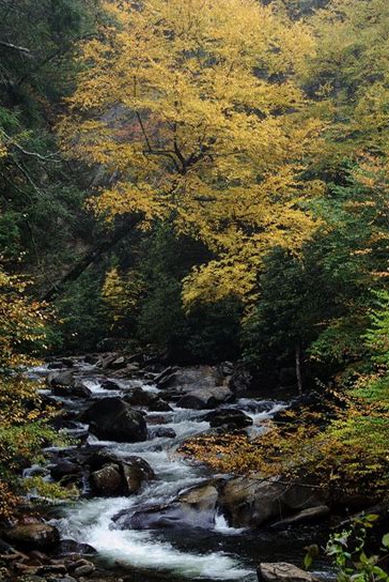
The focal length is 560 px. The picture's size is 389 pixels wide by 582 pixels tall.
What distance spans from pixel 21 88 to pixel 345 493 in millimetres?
11219

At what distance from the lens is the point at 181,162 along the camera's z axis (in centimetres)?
1382

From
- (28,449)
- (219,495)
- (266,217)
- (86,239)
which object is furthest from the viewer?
(86,239)

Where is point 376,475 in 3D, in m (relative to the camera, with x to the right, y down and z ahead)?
(2.37, 2.39, 7.26)

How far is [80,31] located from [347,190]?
7395mm

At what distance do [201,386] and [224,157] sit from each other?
6734 millimetres

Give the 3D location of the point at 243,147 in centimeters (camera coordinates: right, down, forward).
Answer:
(118, -349, 1345)

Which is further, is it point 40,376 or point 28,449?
point 40,376

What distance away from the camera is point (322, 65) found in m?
19.1

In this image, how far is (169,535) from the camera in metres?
8.36

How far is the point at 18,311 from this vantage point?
599 centimetres

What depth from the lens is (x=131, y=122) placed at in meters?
18.0

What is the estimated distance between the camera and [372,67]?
18301 millimetres

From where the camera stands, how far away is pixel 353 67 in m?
17.6

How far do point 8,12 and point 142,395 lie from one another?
9.73m

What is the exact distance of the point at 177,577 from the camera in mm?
7102

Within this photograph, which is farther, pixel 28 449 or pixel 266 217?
pixel 266 217

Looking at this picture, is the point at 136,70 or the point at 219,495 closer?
the point at 219,495

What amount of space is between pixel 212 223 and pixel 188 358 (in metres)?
6.03

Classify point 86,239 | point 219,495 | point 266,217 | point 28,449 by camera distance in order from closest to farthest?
1. point 28,449
2. point 219,495
3. point 266,217
4. point 86,239

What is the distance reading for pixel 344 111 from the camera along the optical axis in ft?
57.4

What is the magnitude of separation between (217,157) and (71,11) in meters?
4.64

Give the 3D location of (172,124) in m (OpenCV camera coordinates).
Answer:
(-0.54, -4.09, 13.67)
